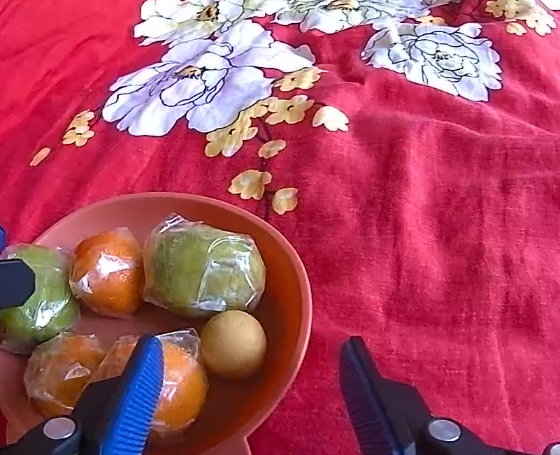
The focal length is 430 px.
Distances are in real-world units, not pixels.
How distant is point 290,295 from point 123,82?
256 mm

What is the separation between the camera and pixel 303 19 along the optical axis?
355 millimetres

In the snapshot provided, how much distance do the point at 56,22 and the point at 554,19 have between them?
45.2cm

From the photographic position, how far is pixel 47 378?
0.460 feet

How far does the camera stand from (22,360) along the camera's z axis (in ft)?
0.546

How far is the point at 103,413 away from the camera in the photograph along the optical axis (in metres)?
0.079

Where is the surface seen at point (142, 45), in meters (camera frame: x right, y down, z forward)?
(-0.134, -0.182, 0.384)

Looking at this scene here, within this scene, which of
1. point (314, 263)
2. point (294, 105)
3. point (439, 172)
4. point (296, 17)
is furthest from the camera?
point (296, 17)

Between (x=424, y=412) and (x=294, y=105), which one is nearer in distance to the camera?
(x=424, y=412)

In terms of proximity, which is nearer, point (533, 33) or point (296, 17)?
point (533, 33)

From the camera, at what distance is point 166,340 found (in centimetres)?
14.3

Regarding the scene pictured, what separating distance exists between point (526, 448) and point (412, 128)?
165mm

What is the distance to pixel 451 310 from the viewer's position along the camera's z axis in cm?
15.7

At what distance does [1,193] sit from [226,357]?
8.32 inches

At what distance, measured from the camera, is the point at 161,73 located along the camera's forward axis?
32.8 cm

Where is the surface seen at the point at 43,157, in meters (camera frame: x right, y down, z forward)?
(-0.166, -0.051, 0.268)

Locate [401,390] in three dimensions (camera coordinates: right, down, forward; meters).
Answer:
(0.028, 0.036, 0.088)

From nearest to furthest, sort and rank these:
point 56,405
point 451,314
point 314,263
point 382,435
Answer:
point 382,435 < point 56,405 < point 451,314 < point 314,263

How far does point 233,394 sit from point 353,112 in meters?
0.170

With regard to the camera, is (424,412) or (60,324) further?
(60,324)

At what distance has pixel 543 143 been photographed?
0.195 metres

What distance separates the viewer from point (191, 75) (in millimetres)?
298
